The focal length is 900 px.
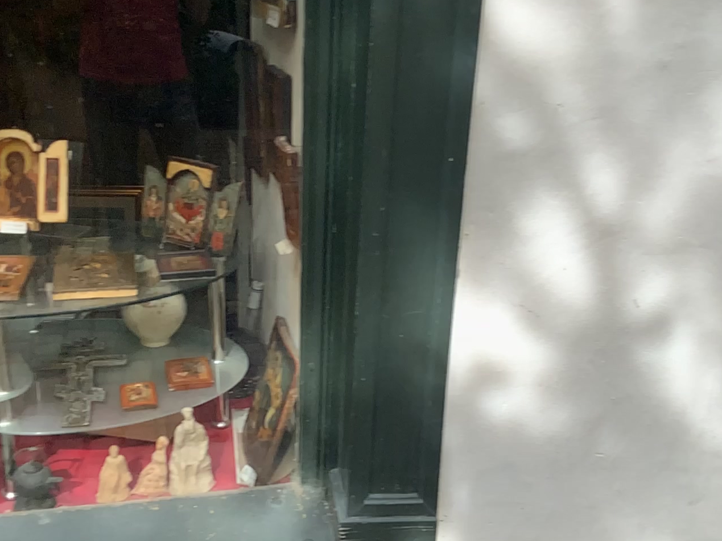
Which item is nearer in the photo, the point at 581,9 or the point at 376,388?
the point at 581,9

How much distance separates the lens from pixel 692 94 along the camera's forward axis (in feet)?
4.60

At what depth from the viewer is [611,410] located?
159 centimetres

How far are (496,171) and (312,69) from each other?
0.34 m

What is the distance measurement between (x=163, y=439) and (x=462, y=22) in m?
1.06

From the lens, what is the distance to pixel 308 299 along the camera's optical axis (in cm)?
164

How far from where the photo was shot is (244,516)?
5.30ft

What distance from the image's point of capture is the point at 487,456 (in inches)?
60.9

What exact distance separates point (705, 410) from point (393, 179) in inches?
29.4

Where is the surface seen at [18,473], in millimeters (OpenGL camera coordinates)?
(-662, -394, -1715)

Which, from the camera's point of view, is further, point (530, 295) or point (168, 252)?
point (168, 252)

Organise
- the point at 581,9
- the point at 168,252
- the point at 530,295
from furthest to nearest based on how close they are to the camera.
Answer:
the point at 168,252, the point at 530,295, the point at 581,9

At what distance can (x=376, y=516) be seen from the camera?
5.03 ft

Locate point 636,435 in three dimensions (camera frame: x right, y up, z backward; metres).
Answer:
(0.49, -0.29, -1.62)

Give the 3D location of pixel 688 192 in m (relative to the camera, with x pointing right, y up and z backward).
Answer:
(0.52, 0.12, -1.46)

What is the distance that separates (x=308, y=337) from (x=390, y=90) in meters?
0.54

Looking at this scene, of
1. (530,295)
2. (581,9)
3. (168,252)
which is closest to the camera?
(581,9)

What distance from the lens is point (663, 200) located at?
4.78ft

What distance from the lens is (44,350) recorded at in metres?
1.81

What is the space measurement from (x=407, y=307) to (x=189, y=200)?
0.61 meters

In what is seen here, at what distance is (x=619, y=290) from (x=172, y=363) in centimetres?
92

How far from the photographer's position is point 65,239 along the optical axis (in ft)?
5.60
